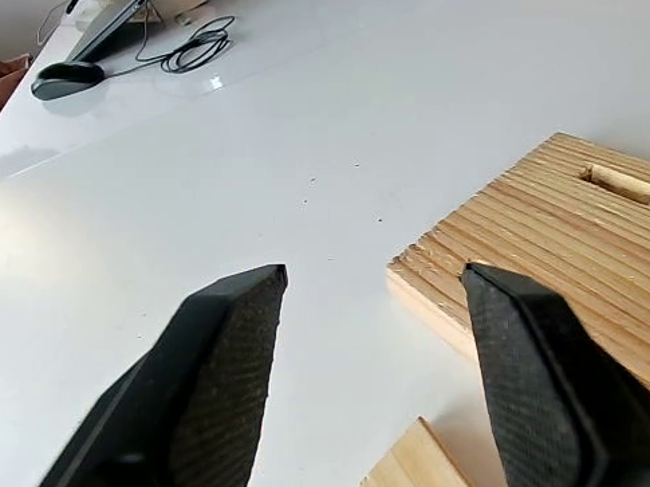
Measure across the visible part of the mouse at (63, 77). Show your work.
True size ≈ 11.3 cm
Endpoints: (30, 88), (101, 67)
Size in the image = √((101 − 30)² + (88 − 67)²) = 74 px
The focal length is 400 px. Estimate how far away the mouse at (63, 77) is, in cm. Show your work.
Depth = focal length × true size ÷ size in the image = 400 × 11.3 ÷ 74 = 61.1 cm
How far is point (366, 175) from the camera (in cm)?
30.3
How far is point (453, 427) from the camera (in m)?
0.17
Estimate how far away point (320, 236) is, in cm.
27.2
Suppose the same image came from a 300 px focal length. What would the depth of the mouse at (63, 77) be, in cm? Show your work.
Depth = focal length × true size ÷ size in the image = 300 × 11.3 ÷ 74 = 45.8 cm
